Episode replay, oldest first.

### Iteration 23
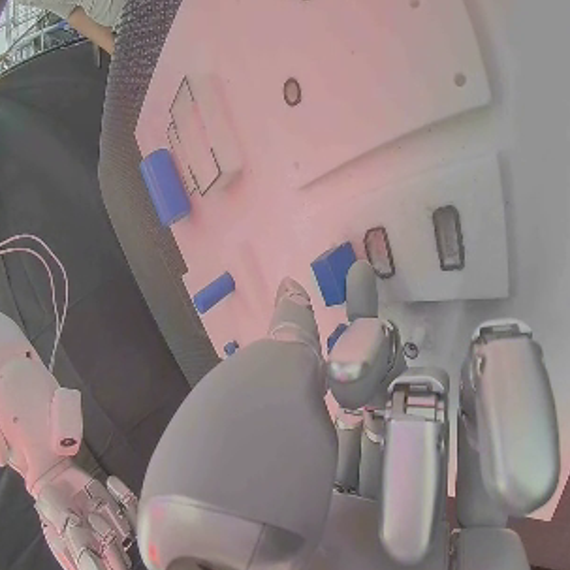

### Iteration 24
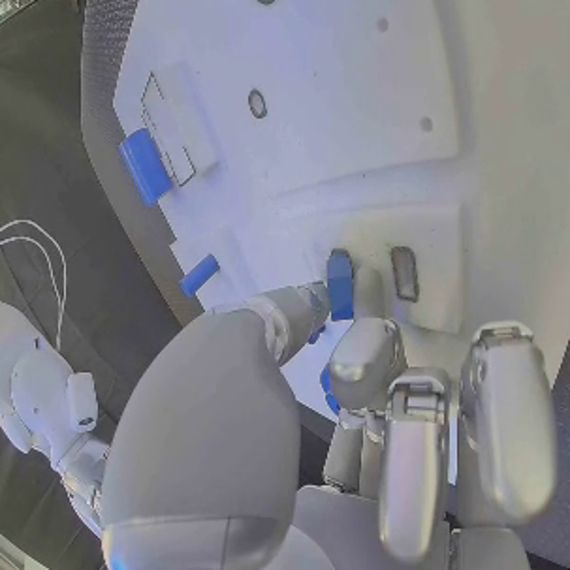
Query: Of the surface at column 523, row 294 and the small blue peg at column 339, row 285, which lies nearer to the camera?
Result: surface at column 523, row 294
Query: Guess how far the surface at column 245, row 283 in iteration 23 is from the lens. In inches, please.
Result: 8.9
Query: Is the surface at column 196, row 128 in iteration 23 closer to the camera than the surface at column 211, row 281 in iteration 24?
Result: Yes
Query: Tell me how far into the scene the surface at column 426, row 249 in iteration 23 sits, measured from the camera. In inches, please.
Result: 4.3
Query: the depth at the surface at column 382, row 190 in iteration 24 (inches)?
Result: 4.2
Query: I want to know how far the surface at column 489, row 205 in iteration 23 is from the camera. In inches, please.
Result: 3.3
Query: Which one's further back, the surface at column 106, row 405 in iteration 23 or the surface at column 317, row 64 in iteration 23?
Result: surface at column 106, row 405 in iteration 23
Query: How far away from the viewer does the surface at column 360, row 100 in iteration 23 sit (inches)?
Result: 4.2
